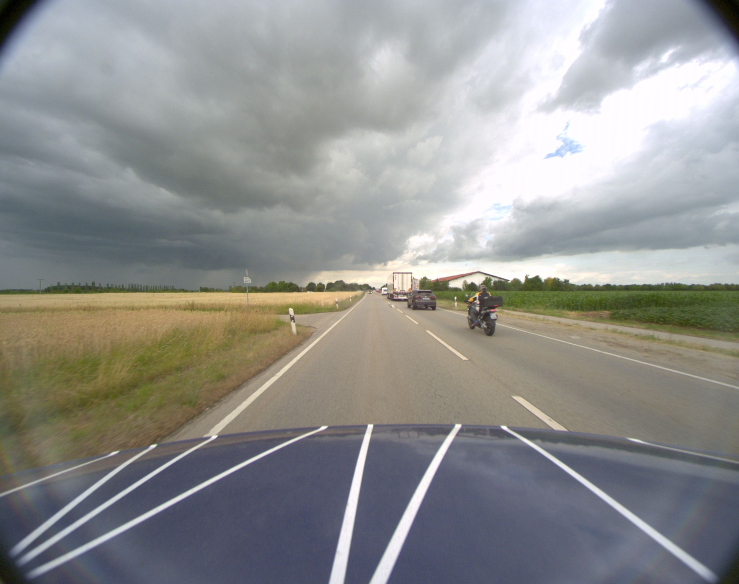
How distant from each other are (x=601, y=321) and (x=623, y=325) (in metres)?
1.71

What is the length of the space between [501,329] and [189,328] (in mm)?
9765

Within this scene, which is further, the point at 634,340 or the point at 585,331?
the point at 585,331

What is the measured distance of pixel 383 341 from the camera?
8428 mm

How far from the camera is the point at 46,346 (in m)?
6.24

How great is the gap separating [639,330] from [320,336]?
47.0 ft

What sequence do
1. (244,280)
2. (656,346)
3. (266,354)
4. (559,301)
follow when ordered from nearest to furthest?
(266,354)
(656,346)
(244,280)
(559,301)

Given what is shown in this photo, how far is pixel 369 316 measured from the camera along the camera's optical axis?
657 inches

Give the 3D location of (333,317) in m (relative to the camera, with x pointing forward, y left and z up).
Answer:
(16.71, 2.42, -1.43)

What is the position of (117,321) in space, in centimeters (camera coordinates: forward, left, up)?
(1054, 1032, -109)

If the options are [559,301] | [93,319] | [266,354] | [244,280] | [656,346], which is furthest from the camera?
[559,301]

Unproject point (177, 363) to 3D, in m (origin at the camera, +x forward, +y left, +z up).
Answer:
(5.43, 4.04, -1.42)

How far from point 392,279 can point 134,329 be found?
105ft

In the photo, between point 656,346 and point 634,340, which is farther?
point 634,340

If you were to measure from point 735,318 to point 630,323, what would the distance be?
124 inches

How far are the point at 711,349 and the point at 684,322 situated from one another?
14.5 ft

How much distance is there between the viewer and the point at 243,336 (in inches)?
349

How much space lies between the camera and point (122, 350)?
6521mm

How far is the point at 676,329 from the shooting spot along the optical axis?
1138cm

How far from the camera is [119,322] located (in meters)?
10.4

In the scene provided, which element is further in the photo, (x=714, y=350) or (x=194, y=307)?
(x=194, y=307)

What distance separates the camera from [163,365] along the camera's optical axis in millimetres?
5721

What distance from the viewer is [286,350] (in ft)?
23.1
